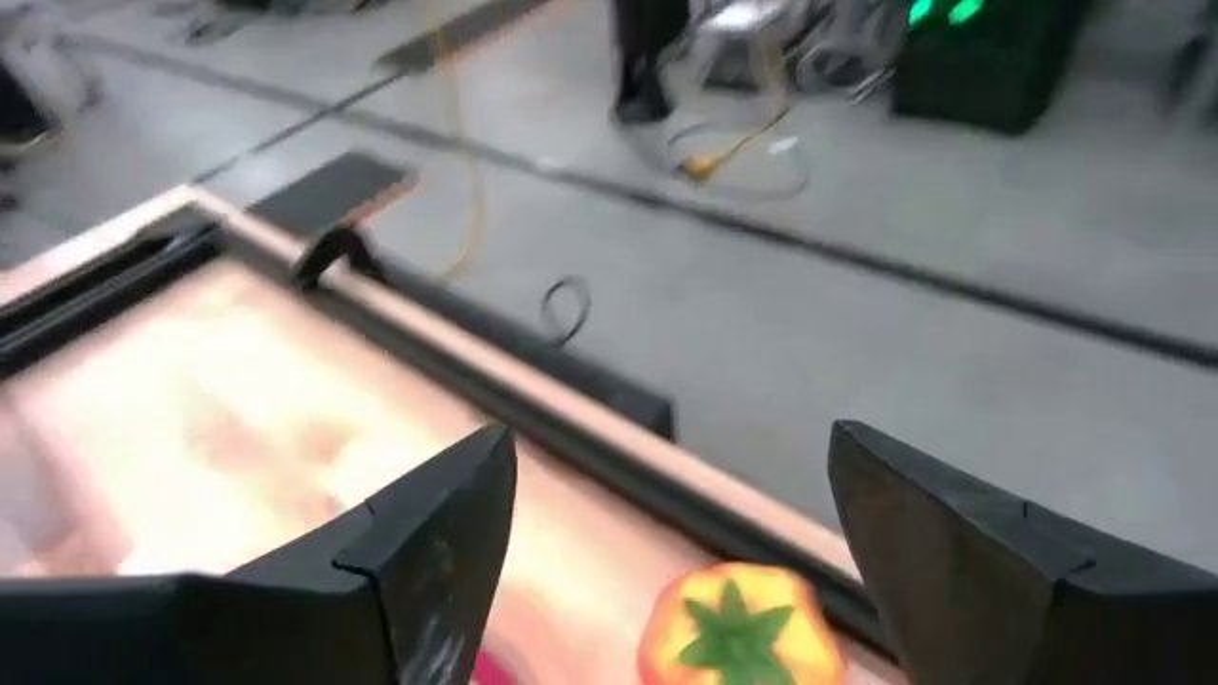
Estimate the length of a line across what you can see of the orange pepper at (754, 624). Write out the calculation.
Real span: about 7.1 cm
Endpoints: (648, 624), (826, 624)
Span in the image = 826 - 648 = 178 px
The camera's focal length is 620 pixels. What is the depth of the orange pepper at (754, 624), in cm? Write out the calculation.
Depth = focal length * real span / span in the image = 620 * 7.1 / 178 = 24.7 cm
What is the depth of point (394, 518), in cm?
7.0
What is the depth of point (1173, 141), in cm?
200.8
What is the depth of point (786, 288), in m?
1.71
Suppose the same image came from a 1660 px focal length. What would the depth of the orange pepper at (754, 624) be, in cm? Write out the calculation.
Depth = focal length * real span / span in the image = 1660 * 7.1 / 178 = 66.2 cm
